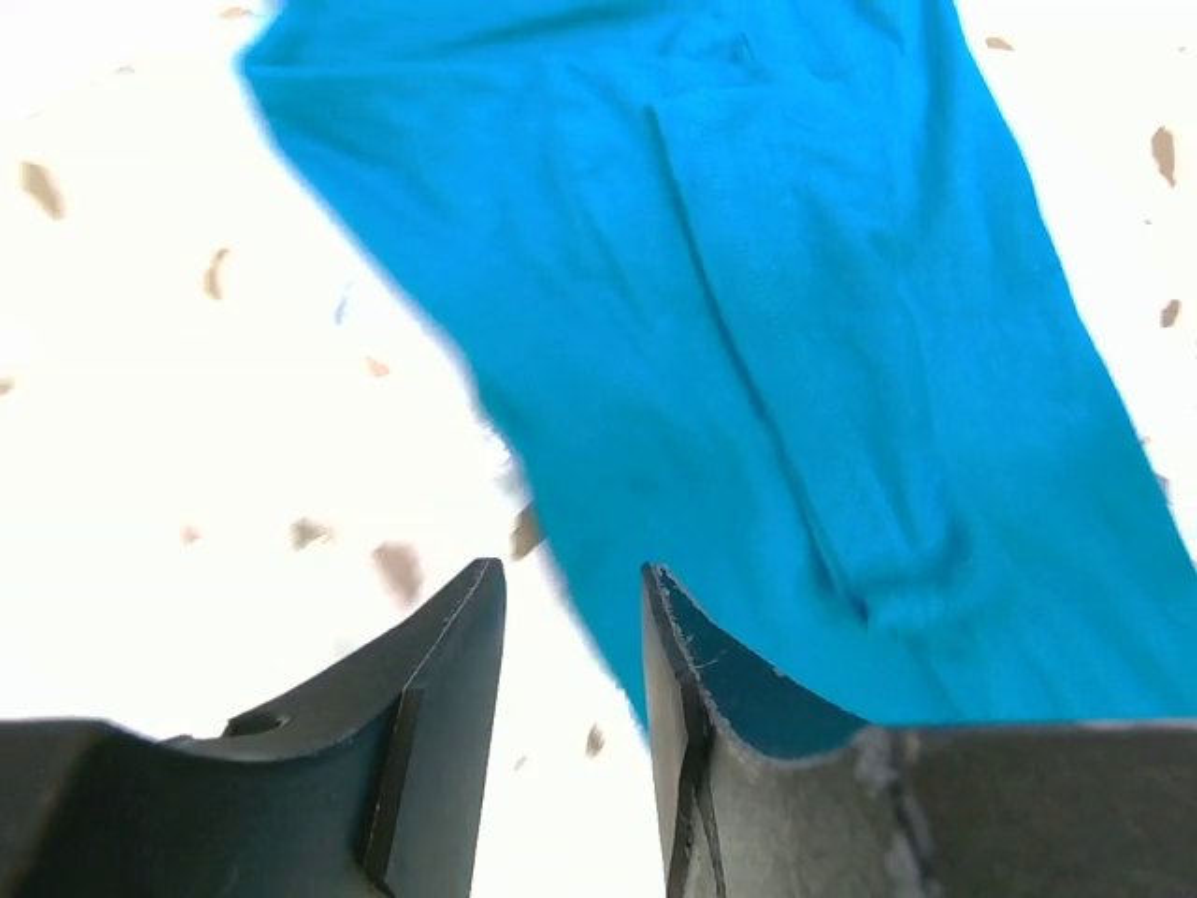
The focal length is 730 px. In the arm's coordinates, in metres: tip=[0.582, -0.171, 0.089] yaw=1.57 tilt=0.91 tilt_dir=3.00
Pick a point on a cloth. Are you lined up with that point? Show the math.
Cloth: at (730, 251)
Going straight down, the gripper lands at: (537, 548)
Gap right in the picture ~ 0.058 m
Gap up in the picture ~ 0.091 m
Picture right, in the arm's axes = (cos(yaw), sin(yaw)) = (cos(1.57), sin(1.57)) = (0.001, 1.000)
Picture up, in the arm's axes = (-sin(yaw), cos(yaw)) = (-1.000, 0.001)
Move = gap right * picture right + gap up * picture up = 0.058 * (0.001, 1.000) + 0.091 * (-1.000, 0.001) = (-0.091, 0.058) m
Goal = tip + move = (0.582, -0.171) + (-0.091, 0.058) = (0.491, -0.113) m
Length of the move = sqrt((-0.091)**2 + 0.058**2) = 0.108 m
Lined up (within 0.02 m)? 0.108 >= 0.02, so no
